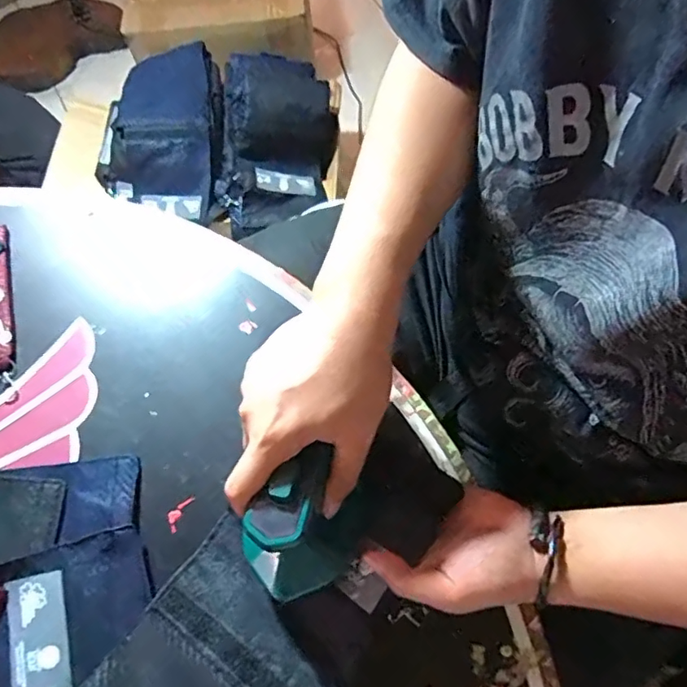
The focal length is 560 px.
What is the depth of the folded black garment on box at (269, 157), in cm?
91.4
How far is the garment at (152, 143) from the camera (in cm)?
95.1
